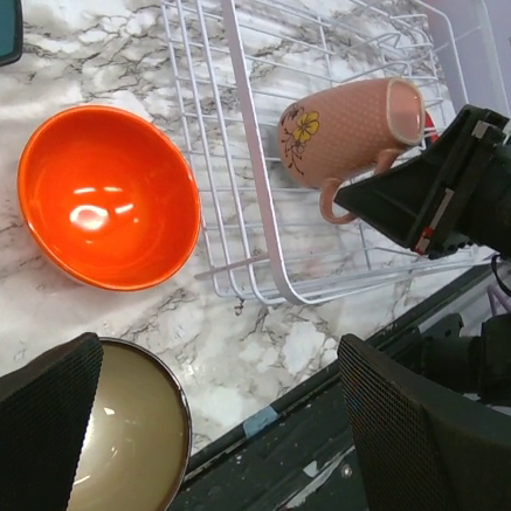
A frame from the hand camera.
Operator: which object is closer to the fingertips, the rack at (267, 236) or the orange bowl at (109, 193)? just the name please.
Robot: rack
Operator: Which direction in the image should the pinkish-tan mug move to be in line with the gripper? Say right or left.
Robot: left
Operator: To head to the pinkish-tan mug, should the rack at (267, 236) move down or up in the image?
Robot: up
